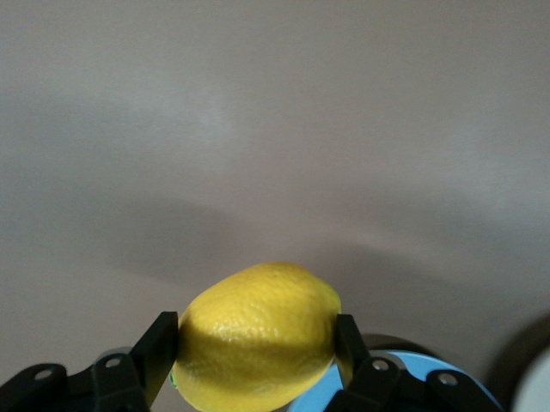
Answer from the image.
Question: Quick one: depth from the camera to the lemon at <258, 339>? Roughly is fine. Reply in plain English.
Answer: It's roughly 13 cm from the lens.

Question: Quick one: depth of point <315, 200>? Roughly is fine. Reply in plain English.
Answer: It's roughly 29 cm from the lens.

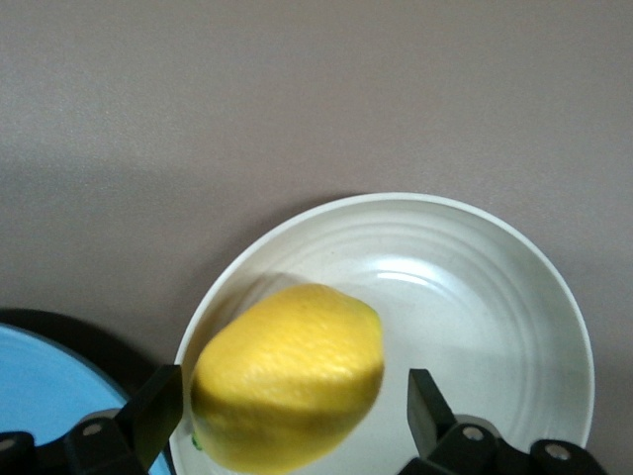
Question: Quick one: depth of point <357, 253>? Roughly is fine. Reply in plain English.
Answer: It's roughly 18 cm from the lens.

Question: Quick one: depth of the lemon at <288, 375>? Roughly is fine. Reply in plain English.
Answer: It's roughly 12 cm from the lens.

